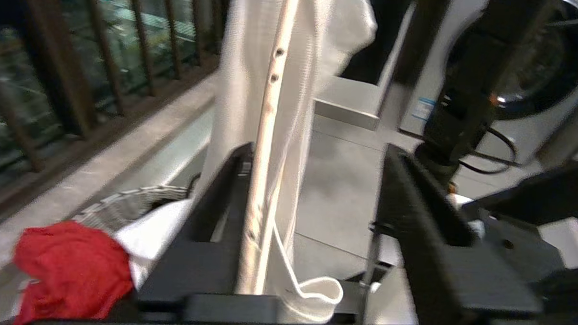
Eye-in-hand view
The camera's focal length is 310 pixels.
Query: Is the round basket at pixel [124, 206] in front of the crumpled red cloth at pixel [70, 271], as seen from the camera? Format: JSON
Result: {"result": false}
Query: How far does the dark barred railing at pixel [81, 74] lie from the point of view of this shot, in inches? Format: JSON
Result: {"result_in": 28.4}
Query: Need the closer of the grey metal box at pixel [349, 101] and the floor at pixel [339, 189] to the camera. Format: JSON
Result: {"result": "floor"}
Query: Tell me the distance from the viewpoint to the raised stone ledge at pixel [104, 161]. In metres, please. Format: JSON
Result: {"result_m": 0.838}
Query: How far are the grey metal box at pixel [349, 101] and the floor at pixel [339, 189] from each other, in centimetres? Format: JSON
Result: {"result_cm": 53.6}
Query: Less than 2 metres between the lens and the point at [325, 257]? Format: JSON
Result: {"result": true}
